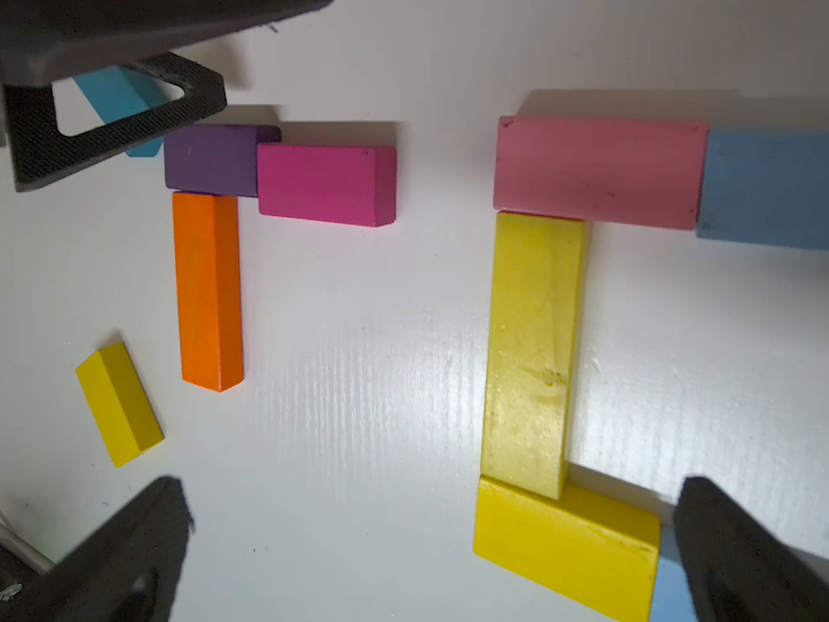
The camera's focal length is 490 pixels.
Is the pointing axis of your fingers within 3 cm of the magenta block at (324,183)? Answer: Nope.
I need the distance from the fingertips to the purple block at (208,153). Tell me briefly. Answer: 17.3 cm, roughly.
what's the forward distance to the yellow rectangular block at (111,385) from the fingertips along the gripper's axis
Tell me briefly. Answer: 14.0 cm or so.
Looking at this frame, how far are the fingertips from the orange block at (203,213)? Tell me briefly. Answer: The fingertips are 17.1 cm from the orange block at (203,213).
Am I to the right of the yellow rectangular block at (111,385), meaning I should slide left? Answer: Yep.
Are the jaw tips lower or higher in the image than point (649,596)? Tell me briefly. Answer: In the image, the jaw tips appear higher than point (649,596).
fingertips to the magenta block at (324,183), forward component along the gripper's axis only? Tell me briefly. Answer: Roughly 11.2 cm ahead of the tips.
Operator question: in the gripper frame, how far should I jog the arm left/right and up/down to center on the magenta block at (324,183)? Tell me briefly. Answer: Shift 3.7 cm left and 2.3 cm up.
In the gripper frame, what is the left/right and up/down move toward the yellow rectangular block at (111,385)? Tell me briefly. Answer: Shift 17.0 cm left and 9.7 cm down.
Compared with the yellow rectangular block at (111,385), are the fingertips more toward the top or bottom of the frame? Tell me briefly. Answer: The fingertips are nearer the bottom of the frame than the yellow rectangular block at (111,385).
